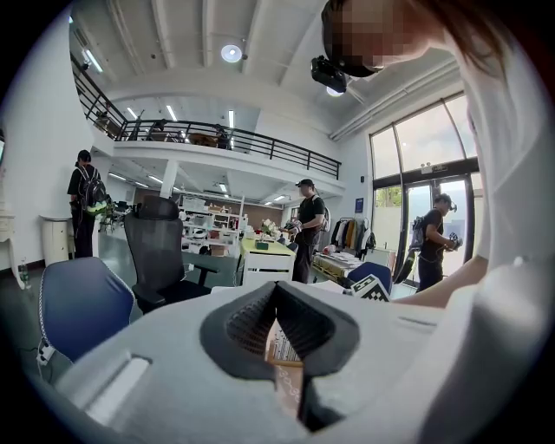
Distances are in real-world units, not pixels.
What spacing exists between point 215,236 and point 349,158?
523.7 cm

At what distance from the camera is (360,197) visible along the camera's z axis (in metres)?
3.606

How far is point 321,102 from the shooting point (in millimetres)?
3851

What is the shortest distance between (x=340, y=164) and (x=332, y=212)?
6.026ft

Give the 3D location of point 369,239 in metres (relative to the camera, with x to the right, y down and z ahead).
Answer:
(2.390, 0.547, 2.919)

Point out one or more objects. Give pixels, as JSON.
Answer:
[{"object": "printed card", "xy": [283, 344]}]

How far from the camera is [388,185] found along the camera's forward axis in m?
2.972

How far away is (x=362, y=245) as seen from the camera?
2.932 m

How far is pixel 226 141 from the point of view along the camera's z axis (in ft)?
11.696

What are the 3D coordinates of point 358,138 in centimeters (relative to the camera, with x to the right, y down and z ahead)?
(289.0, -283.1, 374.3)

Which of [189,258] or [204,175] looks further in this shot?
[204,175]

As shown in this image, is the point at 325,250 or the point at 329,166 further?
the point at 329,166

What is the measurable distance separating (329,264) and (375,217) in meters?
2.080

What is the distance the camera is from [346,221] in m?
3.565

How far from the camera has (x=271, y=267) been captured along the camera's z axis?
91.2 centimetres

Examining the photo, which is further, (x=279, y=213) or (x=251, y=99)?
(x=279, y=213)

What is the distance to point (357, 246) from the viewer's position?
122.50 inches

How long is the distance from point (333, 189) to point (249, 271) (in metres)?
4.103
